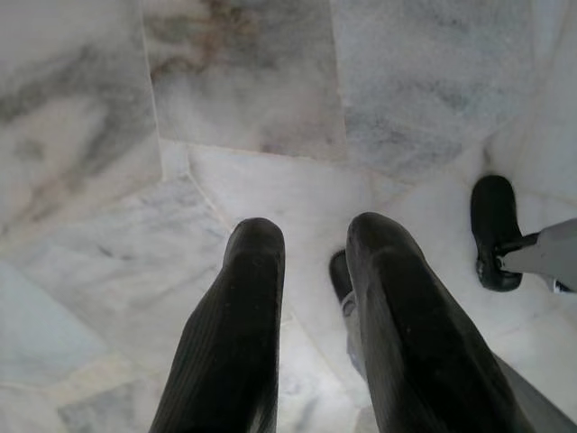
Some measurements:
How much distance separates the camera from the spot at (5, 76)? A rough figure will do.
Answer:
64 cm
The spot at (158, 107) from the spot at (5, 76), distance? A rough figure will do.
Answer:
28 cm
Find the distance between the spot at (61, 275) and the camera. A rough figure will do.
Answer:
67 cm
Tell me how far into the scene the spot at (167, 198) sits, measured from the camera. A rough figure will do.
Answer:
64 cm
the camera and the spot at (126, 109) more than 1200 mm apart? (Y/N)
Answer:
N
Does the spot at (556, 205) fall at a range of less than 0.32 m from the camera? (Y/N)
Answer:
N
